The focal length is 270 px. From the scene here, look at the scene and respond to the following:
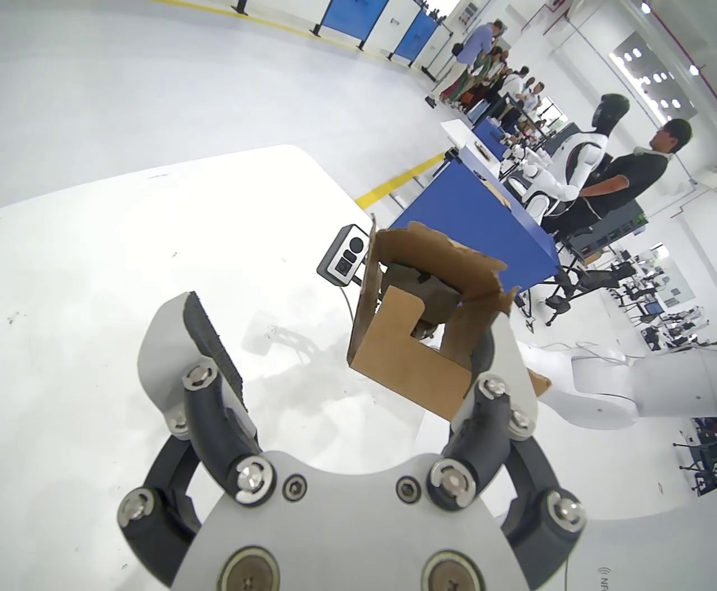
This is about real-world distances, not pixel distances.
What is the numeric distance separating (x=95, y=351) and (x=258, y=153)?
0.467m

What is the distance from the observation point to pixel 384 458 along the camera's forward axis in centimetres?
38.2

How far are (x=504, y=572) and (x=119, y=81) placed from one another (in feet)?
7.075

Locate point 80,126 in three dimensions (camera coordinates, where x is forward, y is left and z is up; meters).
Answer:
(1.068, 1.186, 0.781)

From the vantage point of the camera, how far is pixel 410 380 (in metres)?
0.154

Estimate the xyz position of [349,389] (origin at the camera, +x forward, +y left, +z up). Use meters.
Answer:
(0.406, -0.002, -0.132)

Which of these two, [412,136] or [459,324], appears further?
[412,136]

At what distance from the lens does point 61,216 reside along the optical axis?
0.980 feet

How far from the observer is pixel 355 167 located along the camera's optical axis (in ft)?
7.356

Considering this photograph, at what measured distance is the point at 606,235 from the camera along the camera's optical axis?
4.049 m

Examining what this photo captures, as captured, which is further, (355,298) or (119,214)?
(355,298)

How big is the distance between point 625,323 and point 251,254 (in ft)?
23.623

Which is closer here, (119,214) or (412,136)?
(119,214)

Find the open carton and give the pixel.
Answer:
(416, 347)

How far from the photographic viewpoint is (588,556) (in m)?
0.255

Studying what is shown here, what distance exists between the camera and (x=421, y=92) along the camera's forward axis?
5.015 meters

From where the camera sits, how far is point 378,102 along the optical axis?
338.5 centimetres

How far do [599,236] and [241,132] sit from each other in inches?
209.20
